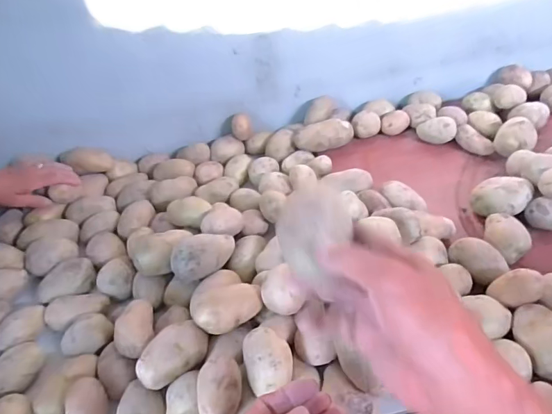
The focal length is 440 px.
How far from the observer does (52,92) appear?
78.0 cm

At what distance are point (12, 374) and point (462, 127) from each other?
2.618 ft

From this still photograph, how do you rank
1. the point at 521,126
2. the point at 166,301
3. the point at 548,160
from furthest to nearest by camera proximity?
the point at 521,126
the point at 548,160
the point at 166,301

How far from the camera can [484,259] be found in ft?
1.841

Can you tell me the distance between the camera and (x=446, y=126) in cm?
79.6

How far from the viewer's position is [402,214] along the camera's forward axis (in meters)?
0.584

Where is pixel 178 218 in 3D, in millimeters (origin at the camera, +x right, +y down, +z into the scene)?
(-147, 17, 660)

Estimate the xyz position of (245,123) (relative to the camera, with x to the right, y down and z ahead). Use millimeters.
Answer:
(-58, -158, 827)

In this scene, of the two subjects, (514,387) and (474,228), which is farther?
(474,228)

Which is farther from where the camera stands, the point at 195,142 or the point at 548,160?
the point at 195,142

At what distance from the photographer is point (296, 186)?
28.11 inches

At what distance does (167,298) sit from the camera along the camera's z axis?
23.08 inches

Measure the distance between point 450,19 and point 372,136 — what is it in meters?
0.261

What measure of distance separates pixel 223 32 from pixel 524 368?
0.657m

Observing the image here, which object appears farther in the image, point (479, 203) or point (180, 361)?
point (479, 203)

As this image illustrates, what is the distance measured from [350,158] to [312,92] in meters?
0.161

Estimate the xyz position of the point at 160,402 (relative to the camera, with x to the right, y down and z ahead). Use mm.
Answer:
(-127, 213, 478)

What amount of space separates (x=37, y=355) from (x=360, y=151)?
60.3 centimetres

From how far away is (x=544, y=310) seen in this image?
491mm

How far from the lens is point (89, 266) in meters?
0.647

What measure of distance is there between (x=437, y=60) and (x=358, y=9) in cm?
19.9

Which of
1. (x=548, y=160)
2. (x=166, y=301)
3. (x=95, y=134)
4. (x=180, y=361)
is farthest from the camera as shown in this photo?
(x=95, y=134)

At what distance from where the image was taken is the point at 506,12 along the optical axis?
84.1cm
